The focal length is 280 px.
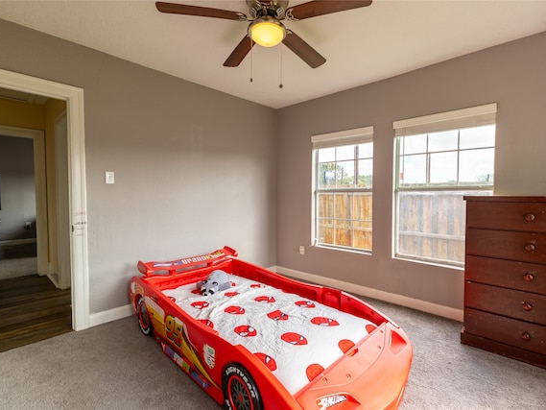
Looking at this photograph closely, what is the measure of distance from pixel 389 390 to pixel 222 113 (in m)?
3.18

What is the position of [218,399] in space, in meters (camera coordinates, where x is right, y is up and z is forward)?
(-0.31, -1.09, 1.57)

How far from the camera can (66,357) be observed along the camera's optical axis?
2091 mm

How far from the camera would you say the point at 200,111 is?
3275mm

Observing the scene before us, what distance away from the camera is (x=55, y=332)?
96.4 inches

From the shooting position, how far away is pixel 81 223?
8.18 feet

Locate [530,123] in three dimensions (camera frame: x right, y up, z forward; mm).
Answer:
(2104, 668, 2256)

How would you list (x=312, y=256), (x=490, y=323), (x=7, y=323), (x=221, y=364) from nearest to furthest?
(x=221, y=364) < (x=490, y=323) < (x=7, y=323) < (x=312, y=256)

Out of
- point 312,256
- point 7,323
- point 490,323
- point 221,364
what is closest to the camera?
point 221,364

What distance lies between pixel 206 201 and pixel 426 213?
7.98 feet

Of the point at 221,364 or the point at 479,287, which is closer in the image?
the point at 221,364

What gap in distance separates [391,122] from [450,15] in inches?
43.9

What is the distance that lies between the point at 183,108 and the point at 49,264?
297cm

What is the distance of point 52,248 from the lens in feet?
12.6

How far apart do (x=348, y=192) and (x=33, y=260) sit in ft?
17.4

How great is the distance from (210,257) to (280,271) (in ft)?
4.80

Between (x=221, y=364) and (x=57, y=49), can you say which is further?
(x=57, y=49)

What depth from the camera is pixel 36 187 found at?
3.86 meters

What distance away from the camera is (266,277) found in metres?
2.76

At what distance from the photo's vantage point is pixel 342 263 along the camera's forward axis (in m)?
3.47

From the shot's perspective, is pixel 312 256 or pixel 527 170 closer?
pixel 527 170

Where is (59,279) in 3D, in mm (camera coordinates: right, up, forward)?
(-2637, -927, 3512)

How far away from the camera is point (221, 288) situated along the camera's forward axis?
2.51 m
